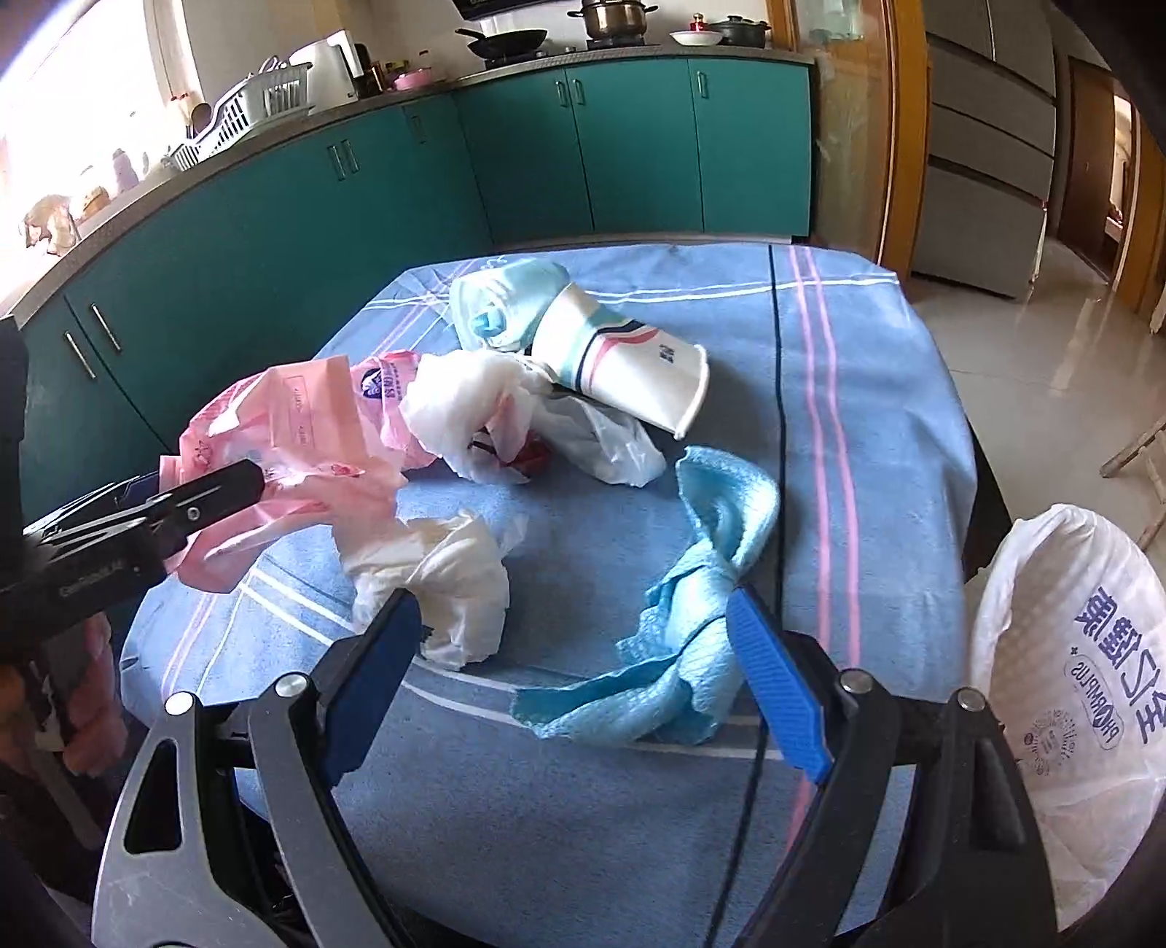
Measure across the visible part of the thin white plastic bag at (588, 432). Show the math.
Actual size: about 6.7 cm
Edges: (536, 403), (660, 473)
Size in the image = sqrt((660 - 536)^2 + (473 - 403)^2) = 142 px
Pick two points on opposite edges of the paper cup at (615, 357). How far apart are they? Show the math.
Actual size: about 8.8 cm
Edges: (541, 321), (703, 400)
Size in the image = sqrt((703 - 541)^2 + (400 - 321)^2) = 180 px
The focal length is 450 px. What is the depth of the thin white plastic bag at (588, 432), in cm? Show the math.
Distance from the camera = focal length * actual size / size in the image = 450 * 6.7 / 142 = 21.2 cm
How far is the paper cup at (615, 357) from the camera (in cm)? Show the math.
Distance from the camera = focal length * actual size / size in the image = 450 * 8.8 / 180 = 22.0 cm
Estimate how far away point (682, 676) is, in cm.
13.9
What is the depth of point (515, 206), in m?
1.54
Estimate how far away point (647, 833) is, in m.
0.12
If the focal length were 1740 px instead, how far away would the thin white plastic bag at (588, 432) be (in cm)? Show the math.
Distance from the camera = focal length * actual size / size in the image = 1740 * 6.7 / 142 = 82.1 cm
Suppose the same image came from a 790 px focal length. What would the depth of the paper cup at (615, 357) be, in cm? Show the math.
Distance from the camera = focal length * actual size / size in the image = 790 * 8.8 / 180 = 38.6 cm
